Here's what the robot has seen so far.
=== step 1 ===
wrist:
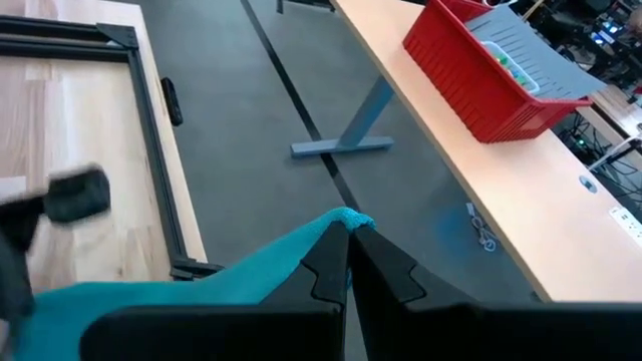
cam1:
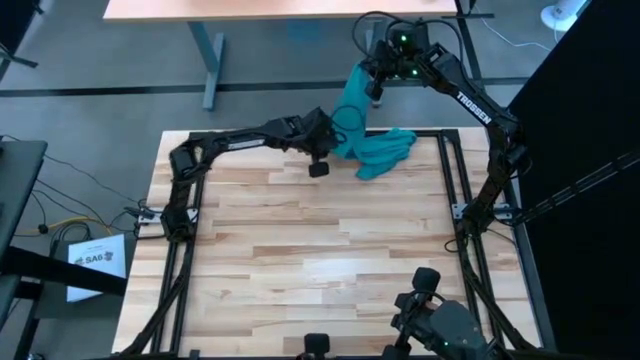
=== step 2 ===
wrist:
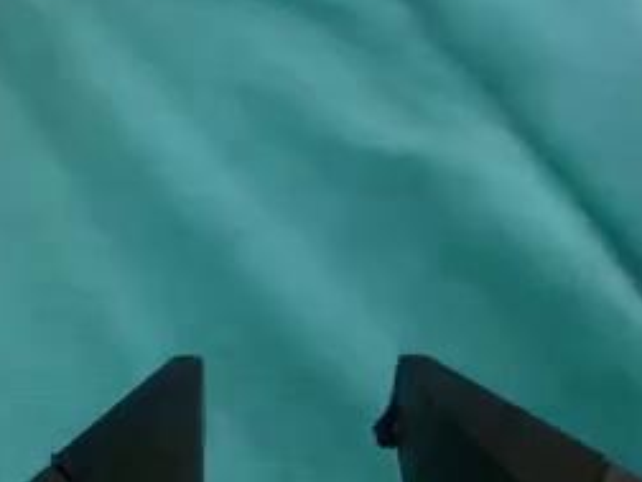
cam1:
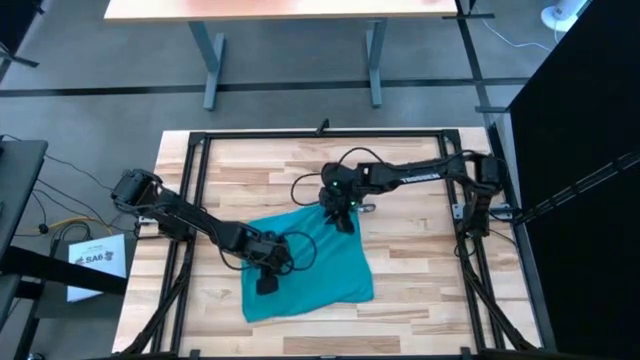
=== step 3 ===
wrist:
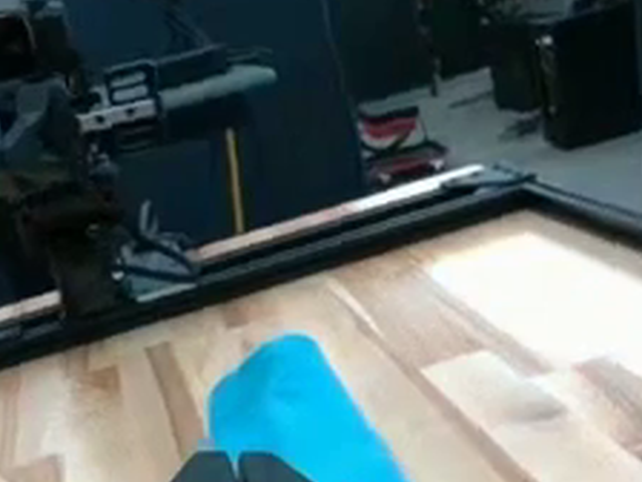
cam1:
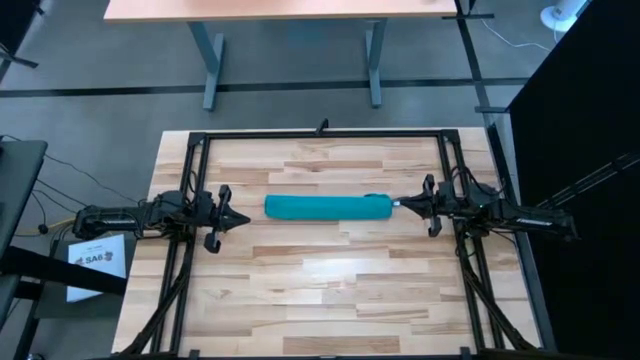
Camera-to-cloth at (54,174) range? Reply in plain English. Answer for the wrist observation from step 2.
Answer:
It's roughly 21.2 cm from the lens.
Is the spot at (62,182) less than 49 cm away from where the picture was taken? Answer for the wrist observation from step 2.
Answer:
Yes.
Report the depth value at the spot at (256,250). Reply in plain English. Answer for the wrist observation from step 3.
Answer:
82.0 cm from the camera.
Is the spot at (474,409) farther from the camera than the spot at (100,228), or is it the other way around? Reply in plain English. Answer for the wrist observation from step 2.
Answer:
That's the spot at (100,228).
